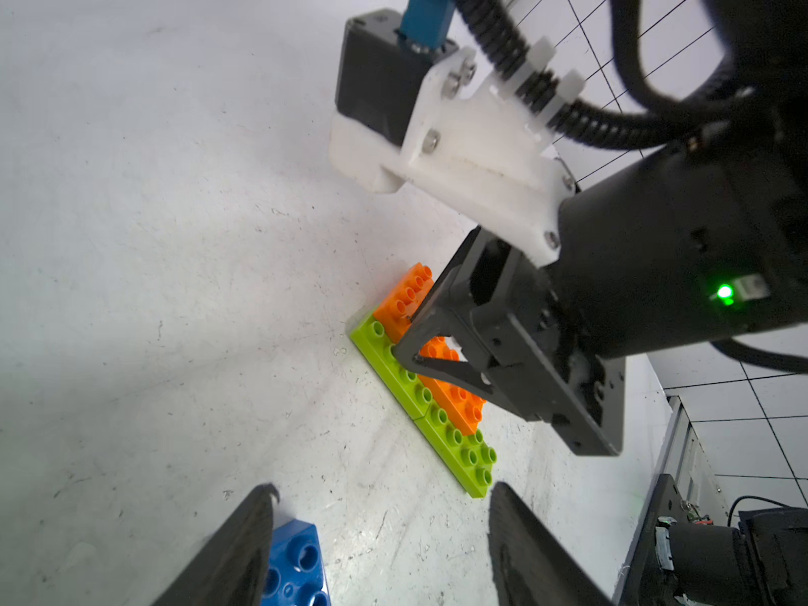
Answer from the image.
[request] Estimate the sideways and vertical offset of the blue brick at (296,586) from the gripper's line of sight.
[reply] 1.0 in to the left; 2.2 in down
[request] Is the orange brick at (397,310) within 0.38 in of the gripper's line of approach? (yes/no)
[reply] no
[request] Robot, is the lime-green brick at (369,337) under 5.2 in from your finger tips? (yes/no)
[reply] yes
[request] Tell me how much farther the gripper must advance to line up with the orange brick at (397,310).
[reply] around 4.5 in
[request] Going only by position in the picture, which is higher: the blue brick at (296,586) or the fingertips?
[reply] the fingertips
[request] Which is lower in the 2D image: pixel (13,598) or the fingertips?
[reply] pixel (13,598)
